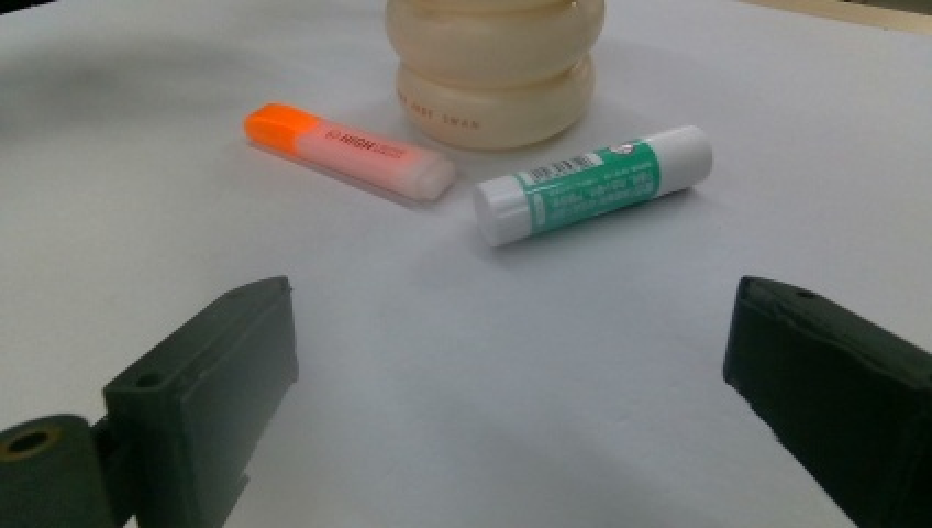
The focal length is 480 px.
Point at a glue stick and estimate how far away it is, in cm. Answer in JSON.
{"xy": [592, 183], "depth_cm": 18.0}
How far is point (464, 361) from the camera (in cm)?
15.6
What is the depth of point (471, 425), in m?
0.141
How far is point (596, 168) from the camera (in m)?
0.181
